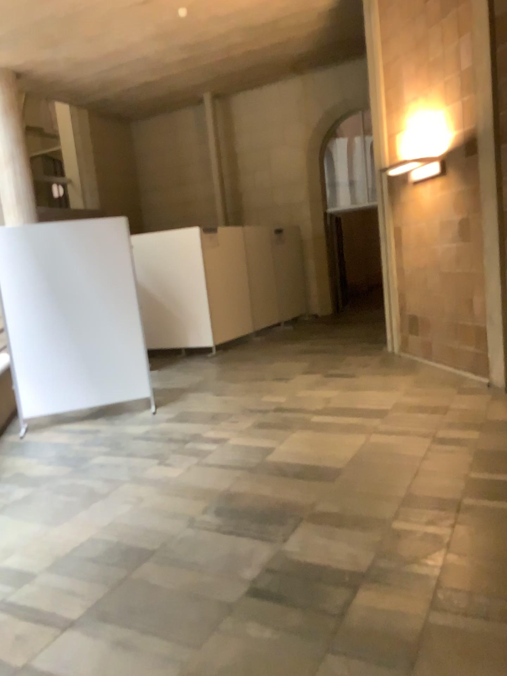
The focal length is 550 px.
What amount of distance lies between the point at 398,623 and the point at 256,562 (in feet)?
2.45

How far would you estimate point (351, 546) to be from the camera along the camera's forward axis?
2.69m

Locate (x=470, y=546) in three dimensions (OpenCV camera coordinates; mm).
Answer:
(1004, 981, 2570)

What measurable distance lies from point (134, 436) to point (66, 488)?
1.04 m

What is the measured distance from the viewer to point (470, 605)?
2.19 meters

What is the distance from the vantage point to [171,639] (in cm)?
215

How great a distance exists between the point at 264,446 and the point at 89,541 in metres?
1.55

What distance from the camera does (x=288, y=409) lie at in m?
4.95

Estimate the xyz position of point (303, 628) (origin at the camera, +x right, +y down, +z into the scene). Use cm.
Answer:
(19, 114, 214)

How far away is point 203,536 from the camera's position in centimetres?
293

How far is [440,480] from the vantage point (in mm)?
3303

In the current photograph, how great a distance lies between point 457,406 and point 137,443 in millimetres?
2660

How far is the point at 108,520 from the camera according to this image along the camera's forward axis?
3225mm

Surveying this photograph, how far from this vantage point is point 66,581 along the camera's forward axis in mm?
2635

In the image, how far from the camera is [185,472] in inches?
150

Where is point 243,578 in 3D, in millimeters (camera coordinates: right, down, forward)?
(-53, 1101, 2506)
